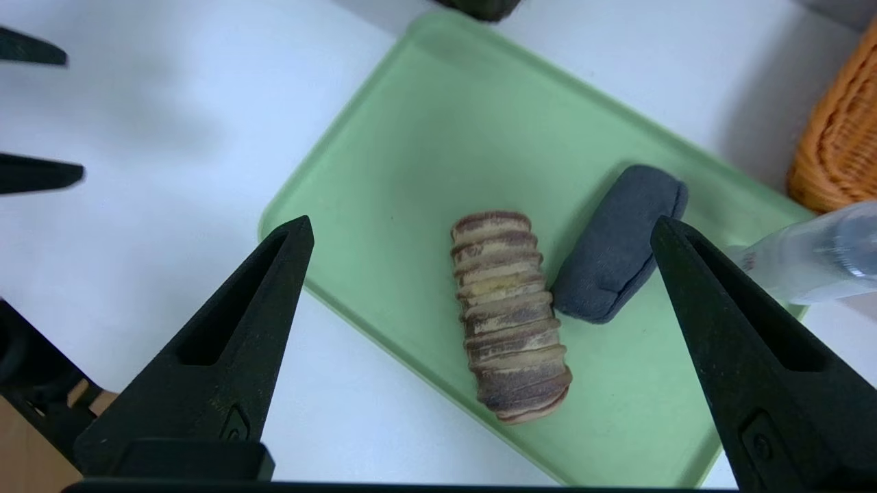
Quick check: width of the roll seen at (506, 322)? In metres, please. 0.063 metres
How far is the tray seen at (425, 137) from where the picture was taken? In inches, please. 14.9 inches
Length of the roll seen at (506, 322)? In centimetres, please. 14.7 centimetres
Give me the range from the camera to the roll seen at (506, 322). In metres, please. 0.300 metres
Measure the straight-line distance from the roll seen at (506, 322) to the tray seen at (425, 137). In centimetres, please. 17.5 centimetres
